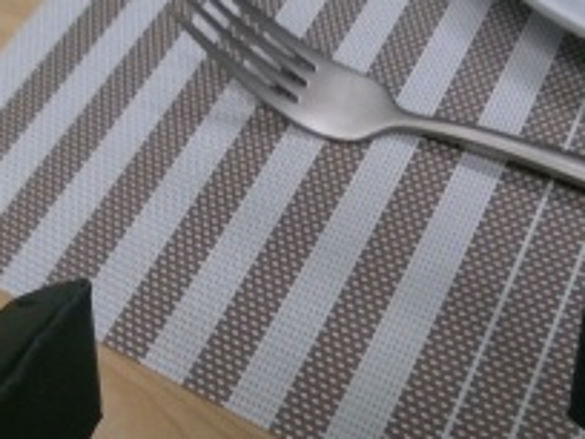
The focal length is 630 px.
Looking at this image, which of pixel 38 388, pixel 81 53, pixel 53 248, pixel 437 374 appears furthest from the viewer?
pixel 81 53

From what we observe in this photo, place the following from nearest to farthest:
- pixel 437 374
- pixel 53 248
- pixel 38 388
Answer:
pixel 38 388 < pixel 437 374 < pixel 53 248

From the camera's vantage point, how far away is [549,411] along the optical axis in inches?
5.27

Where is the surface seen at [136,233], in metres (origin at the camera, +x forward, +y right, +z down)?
(0.161, -0.040, 0.004)

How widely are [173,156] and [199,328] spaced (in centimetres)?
5.1

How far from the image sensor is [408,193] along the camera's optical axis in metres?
0.162

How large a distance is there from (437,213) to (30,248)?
4.15 inches

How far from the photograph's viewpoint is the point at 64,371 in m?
0.082

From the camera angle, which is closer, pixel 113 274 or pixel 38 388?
pixel 38 388

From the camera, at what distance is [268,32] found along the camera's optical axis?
0.177m

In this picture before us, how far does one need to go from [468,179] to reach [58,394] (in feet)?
0.384

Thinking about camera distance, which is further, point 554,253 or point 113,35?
point 113,35

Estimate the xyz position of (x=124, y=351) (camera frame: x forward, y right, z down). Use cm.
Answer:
(14.6, -4.0, 3.2)

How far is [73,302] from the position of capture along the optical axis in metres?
0.086

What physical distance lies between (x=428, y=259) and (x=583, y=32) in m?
0.070

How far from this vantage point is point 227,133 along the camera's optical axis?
17.4 cm

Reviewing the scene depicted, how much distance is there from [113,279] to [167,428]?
1.60 inches

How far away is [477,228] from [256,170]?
0.059 meters

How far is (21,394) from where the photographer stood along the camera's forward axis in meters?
0.069

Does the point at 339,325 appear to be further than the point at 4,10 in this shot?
No

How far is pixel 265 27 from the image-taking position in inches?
6.93

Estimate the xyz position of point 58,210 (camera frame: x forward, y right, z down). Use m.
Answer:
(0.166, -0.062, -0.002)

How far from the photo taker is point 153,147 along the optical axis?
6.84 inches
